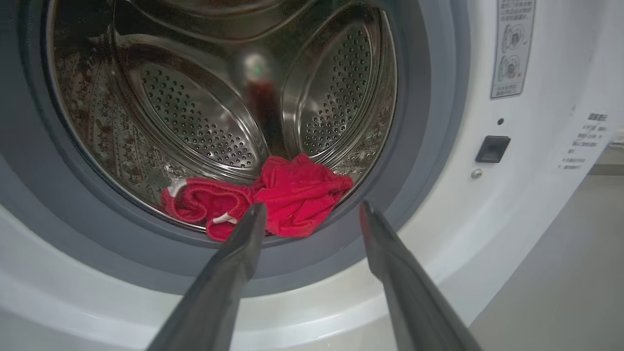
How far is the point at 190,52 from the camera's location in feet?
1.373

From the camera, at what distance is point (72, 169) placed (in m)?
0.202

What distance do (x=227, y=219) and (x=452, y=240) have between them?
241mm

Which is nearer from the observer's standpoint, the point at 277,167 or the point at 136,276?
the point at 136,276

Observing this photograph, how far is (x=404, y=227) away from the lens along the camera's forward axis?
0.224 m

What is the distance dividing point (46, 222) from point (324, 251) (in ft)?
0.742

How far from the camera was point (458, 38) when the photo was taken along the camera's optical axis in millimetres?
138

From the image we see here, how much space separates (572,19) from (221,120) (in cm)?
50.0

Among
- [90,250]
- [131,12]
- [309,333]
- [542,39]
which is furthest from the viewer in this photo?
[131,12]

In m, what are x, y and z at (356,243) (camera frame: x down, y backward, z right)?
(0.052, -0.224, 0.041)

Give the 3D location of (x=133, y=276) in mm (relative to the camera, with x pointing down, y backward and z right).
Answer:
(80, -210, -163)

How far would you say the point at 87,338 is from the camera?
221 millimetres

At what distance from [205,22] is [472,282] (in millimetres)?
528

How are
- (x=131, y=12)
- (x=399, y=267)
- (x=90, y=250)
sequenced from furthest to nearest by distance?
(x=131, y=12)
(x=90, y=250)
(x=399, y=267)

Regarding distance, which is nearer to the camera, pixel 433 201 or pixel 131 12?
pixel 433 201

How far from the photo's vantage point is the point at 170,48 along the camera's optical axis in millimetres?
414

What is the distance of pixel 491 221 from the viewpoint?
21.4 cm

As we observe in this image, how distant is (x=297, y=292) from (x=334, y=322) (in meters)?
0.065

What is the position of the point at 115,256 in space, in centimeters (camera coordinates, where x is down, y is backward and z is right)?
(5.9, -19.9, -17.0)

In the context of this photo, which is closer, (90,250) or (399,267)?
(399,267)

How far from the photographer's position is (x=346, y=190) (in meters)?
0.281

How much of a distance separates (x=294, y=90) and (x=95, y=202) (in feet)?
1.159

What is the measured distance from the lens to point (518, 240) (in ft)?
0.742
